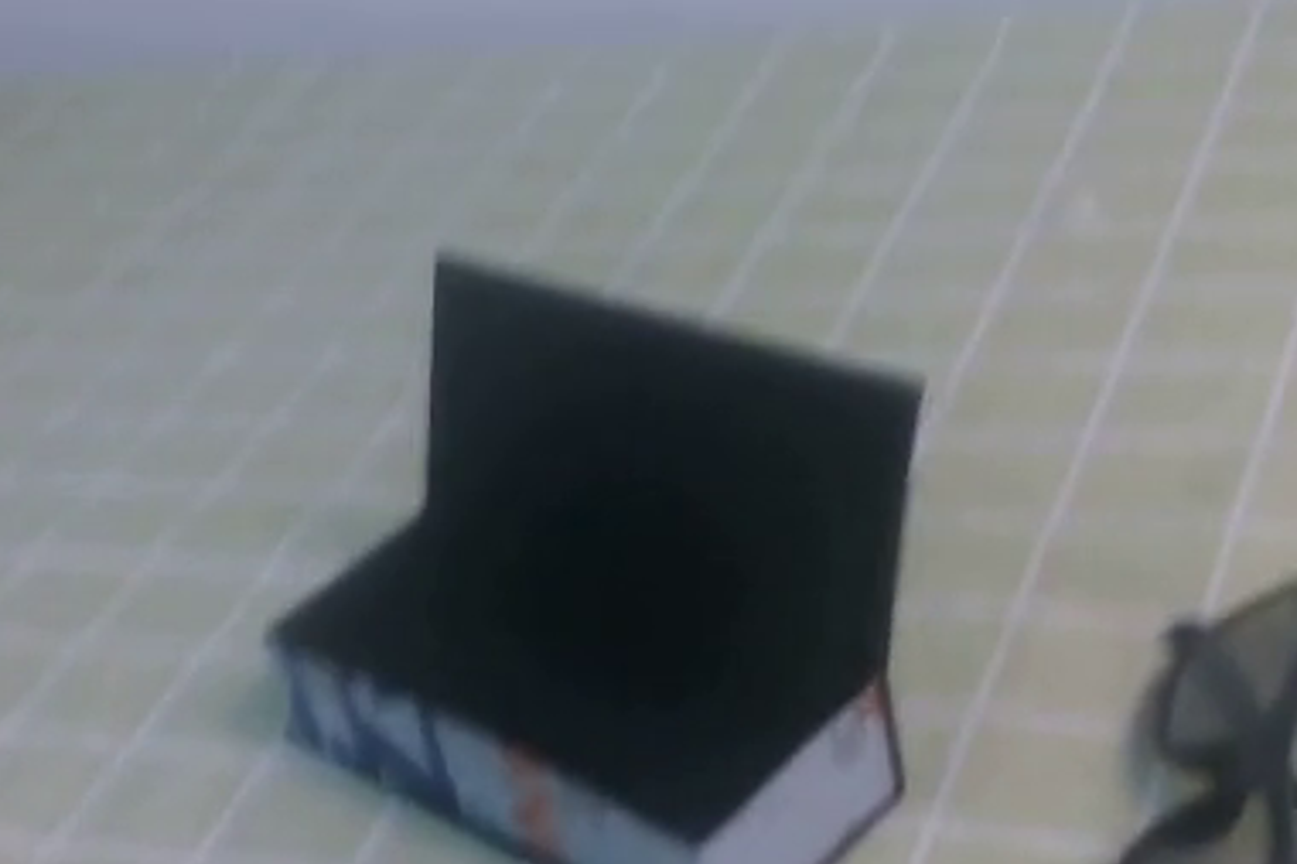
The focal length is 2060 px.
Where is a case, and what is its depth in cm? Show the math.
Pixel: (612, 609)
Opposite edges: (522, 853), (753, 339)
Span in the image = sqrt((753 - 522)^2 + (853 - 339)^2) = 564 px
Real span: about 14.0 cm
Distance = focal length * real span / span in the image = 2060 * 14.0 / 564 = 51.1 cm
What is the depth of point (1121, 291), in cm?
65.9
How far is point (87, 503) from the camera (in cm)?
72.2
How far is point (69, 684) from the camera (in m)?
0.638
